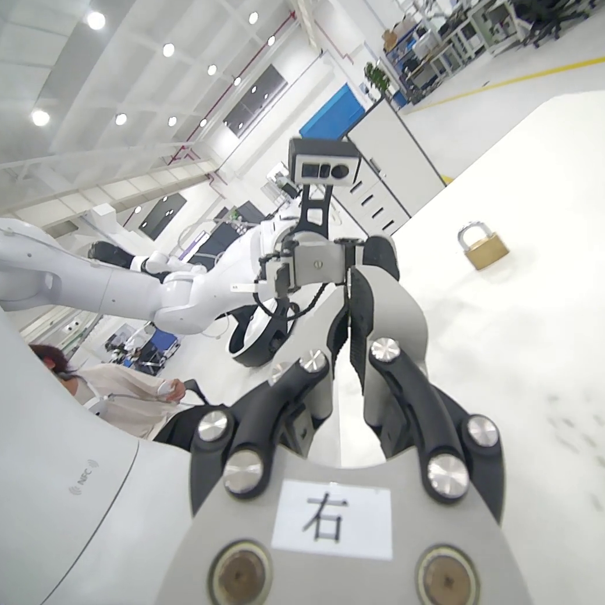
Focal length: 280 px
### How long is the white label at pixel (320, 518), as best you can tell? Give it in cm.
Maybe 2 cm.

